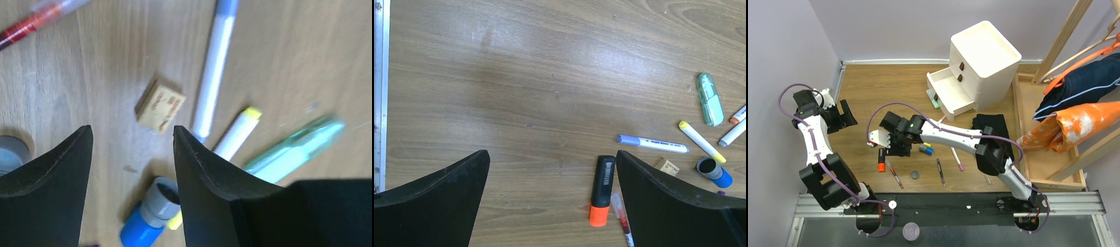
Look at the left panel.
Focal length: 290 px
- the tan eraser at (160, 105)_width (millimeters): 25
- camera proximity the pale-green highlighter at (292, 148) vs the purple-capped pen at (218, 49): purple-capped pen
